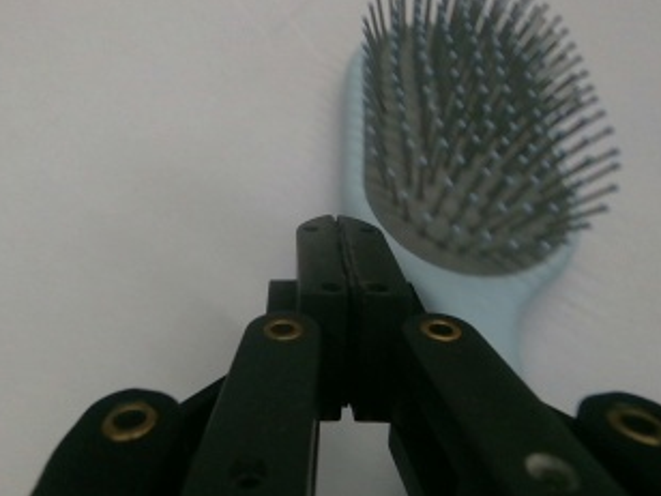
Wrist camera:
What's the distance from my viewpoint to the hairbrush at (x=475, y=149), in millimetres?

157

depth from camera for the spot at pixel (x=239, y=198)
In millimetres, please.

158

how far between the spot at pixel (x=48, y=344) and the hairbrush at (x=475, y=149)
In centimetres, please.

14.4

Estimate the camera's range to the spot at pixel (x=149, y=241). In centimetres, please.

14.6

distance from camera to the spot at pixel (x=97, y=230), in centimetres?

14.6

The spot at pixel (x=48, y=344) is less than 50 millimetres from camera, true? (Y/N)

N

